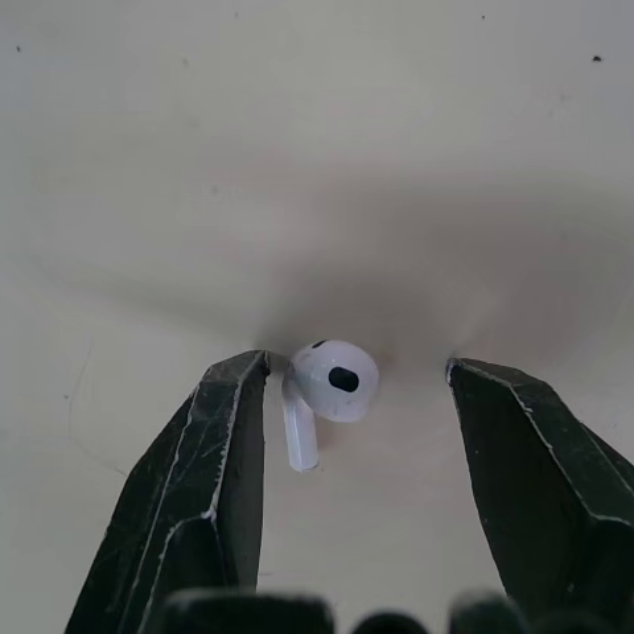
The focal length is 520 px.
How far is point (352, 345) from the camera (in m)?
0.10
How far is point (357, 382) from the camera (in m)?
0.10
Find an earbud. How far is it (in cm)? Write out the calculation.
Position in the image: (330, 382)
Opposite edges: (287, 370), (342, 422)
Size in pixels = √((342 - 287)² + (422 - 370)²) = 76 px
Real size ≈ 1.5 cm
Depth = focal length × real size / size in pixels = 520 × 1.5 / 76 = 10.3 cm
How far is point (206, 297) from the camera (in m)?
0.11
